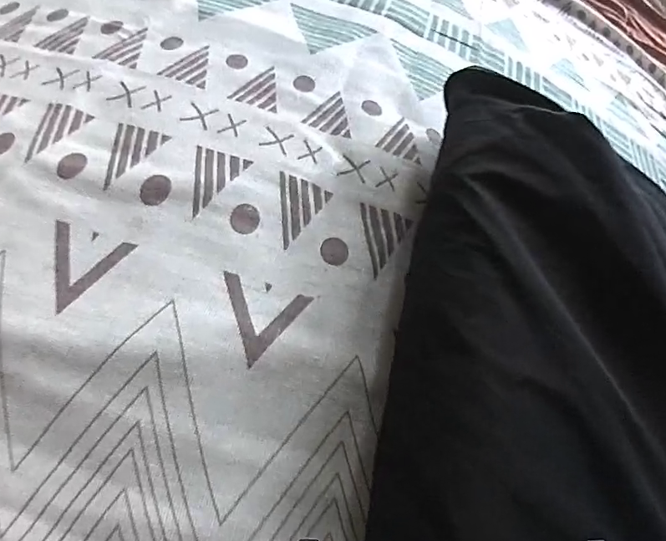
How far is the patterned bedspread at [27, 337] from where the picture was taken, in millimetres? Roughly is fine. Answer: About 173 mm.
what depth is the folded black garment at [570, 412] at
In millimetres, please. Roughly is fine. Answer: About 170 mm.
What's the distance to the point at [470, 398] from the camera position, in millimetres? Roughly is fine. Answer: About 169 mm.
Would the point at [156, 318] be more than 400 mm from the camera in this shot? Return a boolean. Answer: False
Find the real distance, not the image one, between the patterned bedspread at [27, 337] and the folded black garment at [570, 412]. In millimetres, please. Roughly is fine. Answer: About 210 mm.
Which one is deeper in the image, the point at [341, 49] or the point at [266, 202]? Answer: The point at [341, 49].
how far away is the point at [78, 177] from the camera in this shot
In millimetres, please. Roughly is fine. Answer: About 217 mm.
